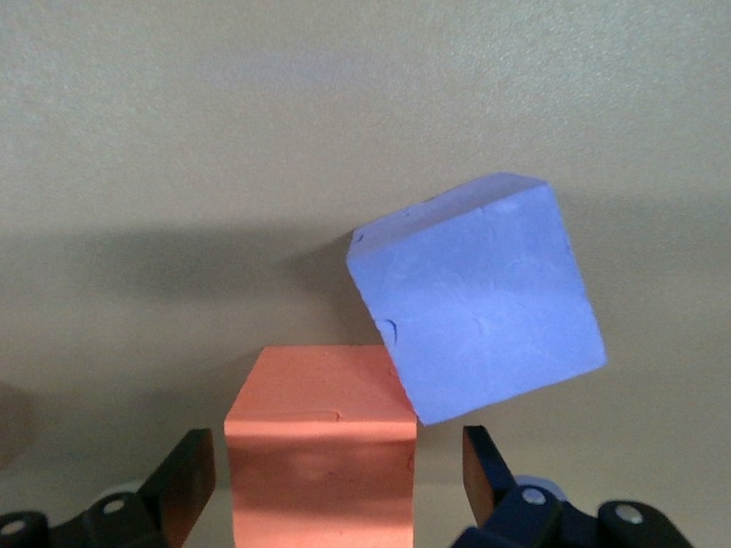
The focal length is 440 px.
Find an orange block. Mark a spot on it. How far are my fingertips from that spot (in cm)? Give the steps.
Where the fingertips would meet: pixel (339, 436), depth ≈ 16.4 cm
Orange block: pixel (321, 421), depth ≈ 13.6 cm
Ahead = object depth − fingertip depth = 13.6 − 16.4 = -2.8 cm
Right of the fingertips ≈ -0.4 cm
Down from the fingertips ≈ -1.5 cm
Distance = √(ahead² + right² + down²) = √((-2.8)² + (-0.4)² + (-1.5)²) = 3.2 cm
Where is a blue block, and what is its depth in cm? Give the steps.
Location: (465, 274)
Edges: (378, 327), (575, 261)
Size in the image = √((575 − 378)² + (327 − 261)²) = 208 px
Actual size ≈ 5.7 cm
Distance = focal length × actual size / size in the image = 440 × 5.7 / 208 = 12.1 cm
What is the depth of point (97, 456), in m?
0.209
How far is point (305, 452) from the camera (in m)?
0.137
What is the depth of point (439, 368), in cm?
13.0
